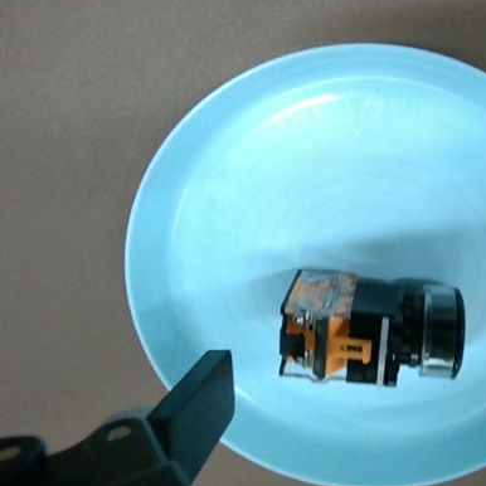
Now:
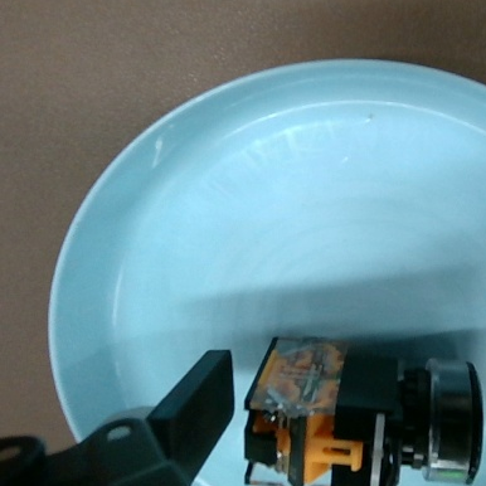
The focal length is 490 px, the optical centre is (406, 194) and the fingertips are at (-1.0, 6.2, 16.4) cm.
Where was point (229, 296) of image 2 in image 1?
[262, 238]
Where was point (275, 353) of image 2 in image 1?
[300, 279]
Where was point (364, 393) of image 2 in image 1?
[372, 303]
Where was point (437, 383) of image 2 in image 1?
[429, 302]
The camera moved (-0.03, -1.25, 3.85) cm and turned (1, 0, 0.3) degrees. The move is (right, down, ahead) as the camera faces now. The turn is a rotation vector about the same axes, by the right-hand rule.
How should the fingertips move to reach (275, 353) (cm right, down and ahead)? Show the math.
Same point in image 1: (300, 279)
Lens distortion: small
Corrected for the turn = (300, 279) rotated by (-1, 0, -0.3) degrees = (300, 288)
Shift in y = 288 - 353 = -65 px
Pixels from centre = 288 - 194 = 94 px
Depth = (focal length * move down - pixels from centre * move ahead) / shift = (490 * (-1.25) - 94 * 3.85) / (-65) = (-612.5 - 361.9) / (-65) = -974.4 / (-65) = 15.0 cm
Right of the camera = (x - centre x) * depth / focal length = (275 - 406) * 15.0 / 490 = -4.0 cm
Down from the camera = (y - centre y) * depth / focal length = (353 - 194) * 15.0 / 490 = 4.9 cm
Offset = (right, down, depth) - fingertips = (-4.0, 4.9, 15.0) - (-1.0, 6.2, 16.4) = (-3.0, -1.3, -1.4) cm
If I closed now, would that point be between the fingertips? maybe
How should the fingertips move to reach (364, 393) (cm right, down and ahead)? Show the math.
Same point in image 1: (372, 303)
Lens distortion: small
Corrected for the turn = (372, 303) rotated by (-1, 0, -0.3) degrees = (372, 312)
Shift in y = 312 - 393 = -81 px
Pixels from centre = 312 - 194 = 118 px
Depth = (focal length * move down - pixels from centre * move ahead) / shift = (490 * (-1.25) - 118 * 3.85) / (-81) = (-612.5 - 454.3) / (-81) = -1066.8 / (-81) = 13.2 cm
Right of the camera = (x - centre x) * depth / focal length = (364 - 406) * 13.2 / 490 = -1.1 cm
Down from the camera = (y - centre y) * depth / focal length = (393 - 194) * 13.2 / 490 = 5.4 cm
Offset = (right, down, depth) - fingertips = (-1.1, 5.4, 13.2) - (-1.0, 6.2, 16.4) = (-0.1, -0.8, -3.2) cm
If I closed now, would that point be between the fingertips? maybe
